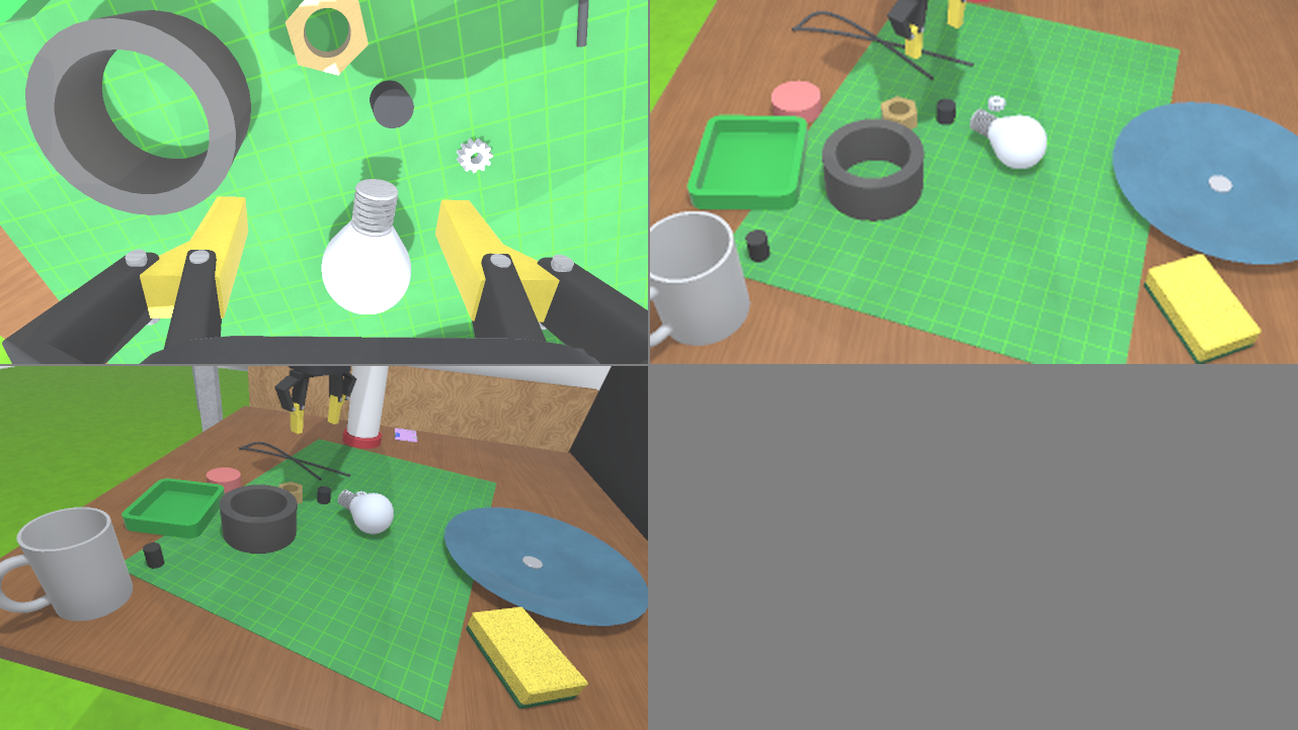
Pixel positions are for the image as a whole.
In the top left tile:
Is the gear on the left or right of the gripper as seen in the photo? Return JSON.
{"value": "right"}

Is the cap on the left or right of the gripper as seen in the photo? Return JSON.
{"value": "right"}

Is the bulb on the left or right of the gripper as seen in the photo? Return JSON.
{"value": "right"}

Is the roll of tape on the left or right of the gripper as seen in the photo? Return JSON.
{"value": "left"}

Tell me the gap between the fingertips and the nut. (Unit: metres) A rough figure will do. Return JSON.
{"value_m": 0.11}

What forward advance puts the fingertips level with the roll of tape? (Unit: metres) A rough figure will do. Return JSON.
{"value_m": 0.11}

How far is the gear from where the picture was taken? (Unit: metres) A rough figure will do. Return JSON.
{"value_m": 0.26}

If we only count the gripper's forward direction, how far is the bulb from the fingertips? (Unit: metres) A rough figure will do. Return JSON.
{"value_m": 0.08}

